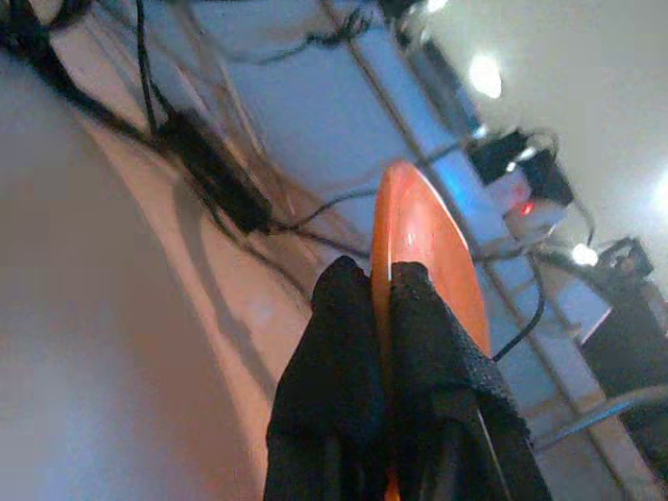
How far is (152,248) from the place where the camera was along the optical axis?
26.0 centimetres

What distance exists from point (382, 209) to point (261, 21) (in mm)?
399

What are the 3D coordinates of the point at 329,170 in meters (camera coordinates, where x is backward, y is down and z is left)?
(-0.459, -0.089, 0.010)

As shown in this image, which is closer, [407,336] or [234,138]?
[407,336]

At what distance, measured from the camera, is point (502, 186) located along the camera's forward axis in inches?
19.88

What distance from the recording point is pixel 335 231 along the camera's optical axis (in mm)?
479

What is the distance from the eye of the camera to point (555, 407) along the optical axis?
0.519 metres

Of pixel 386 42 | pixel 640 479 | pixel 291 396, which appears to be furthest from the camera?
pixel 640 479

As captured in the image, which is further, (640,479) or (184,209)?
(640,479)

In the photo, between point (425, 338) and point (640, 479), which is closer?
point (425, 338)

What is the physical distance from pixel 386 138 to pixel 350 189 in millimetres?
67

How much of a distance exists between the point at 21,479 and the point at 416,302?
0.125m

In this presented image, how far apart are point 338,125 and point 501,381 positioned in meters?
0.411

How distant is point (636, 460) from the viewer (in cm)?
52.9

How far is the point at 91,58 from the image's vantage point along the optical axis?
33.2 cm

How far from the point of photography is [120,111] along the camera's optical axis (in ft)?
1.072

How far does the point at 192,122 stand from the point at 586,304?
455 mm

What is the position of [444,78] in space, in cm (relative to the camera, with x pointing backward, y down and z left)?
(-39.3, -16.3, -9.9)

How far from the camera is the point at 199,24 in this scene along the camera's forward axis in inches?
16.33

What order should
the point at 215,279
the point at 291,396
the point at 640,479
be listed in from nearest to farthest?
the point at 291,396
the point at 215,279
the point at 640,479

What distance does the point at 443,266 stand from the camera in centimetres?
18.6

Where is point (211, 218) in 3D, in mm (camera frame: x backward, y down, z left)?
(-369, -30, 111)

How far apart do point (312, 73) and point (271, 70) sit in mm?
42
